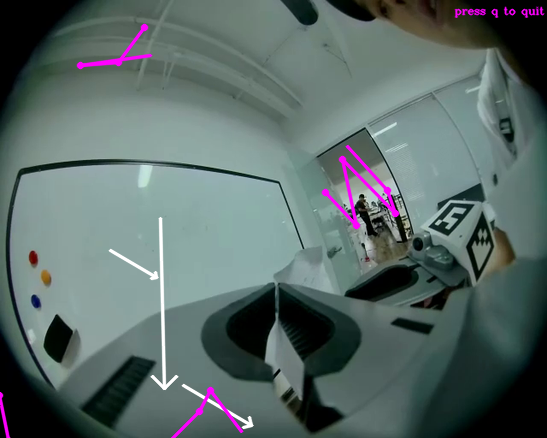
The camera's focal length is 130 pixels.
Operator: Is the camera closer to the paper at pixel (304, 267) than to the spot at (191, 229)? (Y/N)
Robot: Y.
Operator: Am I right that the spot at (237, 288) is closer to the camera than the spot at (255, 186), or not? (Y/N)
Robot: Y.
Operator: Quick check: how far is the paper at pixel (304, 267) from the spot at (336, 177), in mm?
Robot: 2923
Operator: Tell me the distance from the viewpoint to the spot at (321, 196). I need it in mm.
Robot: 1542
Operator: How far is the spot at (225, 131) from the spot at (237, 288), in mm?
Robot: 1380
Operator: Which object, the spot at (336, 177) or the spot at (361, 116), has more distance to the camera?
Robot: spot at (336, 177)
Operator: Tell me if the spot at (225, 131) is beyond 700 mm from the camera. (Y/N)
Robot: Y.
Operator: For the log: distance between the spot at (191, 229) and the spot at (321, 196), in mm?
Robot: 1490
